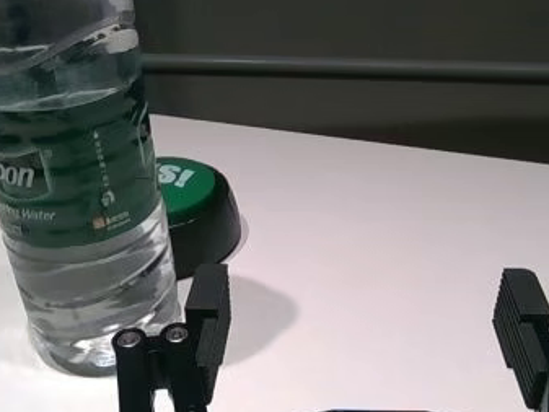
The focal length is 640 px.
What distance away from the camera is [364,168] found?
0.444 m

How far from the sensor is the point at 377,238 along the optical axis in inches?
14.63

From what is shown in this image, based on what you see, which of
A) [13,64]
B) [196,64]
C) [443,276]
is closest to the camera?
[13,64]

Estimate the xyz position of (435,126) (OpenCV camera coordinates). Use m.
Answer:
(0.253, -0.125, 0.990)

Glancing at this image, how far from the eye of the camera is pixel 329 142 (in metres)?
0.480

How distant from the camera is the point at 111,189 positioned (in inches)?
9.63

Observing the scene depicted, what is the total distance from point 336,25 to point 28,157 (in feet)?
2.450

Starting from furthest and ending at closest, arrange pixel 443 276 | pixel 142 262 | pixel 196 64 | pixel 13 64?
pixel 196 64 → pixel 443 276 → pixel 142 262 → pixel 13 64

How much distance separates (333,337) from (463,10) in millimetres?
689

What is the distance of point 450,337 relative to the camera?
298mm

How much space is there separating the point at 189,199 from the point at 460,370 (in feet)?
0.522

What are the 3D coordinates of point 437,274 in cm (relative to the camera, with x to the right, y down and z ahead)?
(8.8, 3.7, 34.0)

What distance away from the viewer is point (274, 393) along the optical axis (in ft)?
0.899

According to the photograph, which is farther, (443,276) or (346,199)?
(346,199)

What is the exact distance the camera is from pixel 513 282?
0.542 feet

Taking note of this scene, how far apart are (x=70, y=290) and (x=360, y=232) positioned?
179 millimetres

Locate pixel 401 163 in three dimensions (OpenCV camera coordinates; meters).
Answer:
(0.090, -0.030, 0.450)

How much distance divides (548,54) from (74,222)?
2.644 feet

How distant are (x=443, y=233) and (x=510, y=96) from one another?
645 millimetres

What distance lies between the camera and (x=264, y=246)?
370mm

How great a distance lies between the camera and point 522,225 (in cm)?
37.7

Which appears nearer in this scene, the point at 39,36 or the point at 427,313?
the point at 39,36

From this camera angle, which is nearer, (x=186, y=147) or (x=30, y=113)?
(x=30, y=113)
